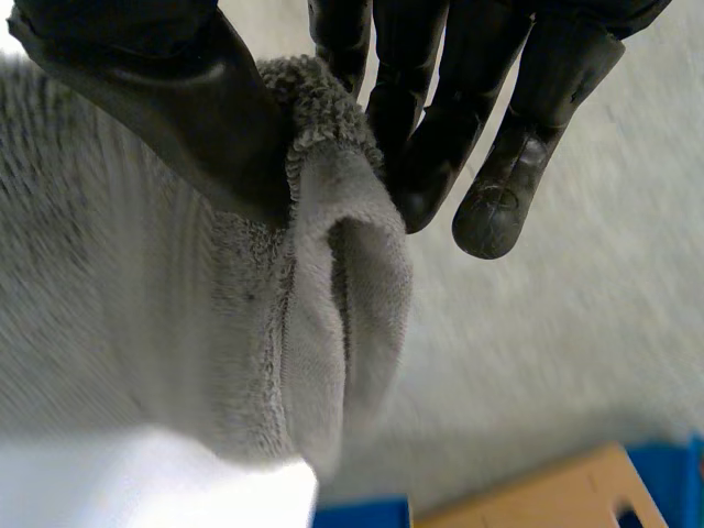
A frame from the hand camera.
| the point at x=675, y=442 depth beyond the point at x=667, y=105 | 0.207 m |
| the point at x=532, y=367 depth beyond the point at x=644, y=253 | 0.111 m |
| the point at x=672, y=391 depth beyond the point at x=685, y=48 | 0.216 m |
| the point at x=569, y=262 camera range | 0.638 m |
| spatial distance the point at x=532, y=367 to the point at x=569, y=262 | 0.201 m |
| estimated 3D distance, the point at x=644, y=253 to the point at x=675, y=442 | 0.370 m |
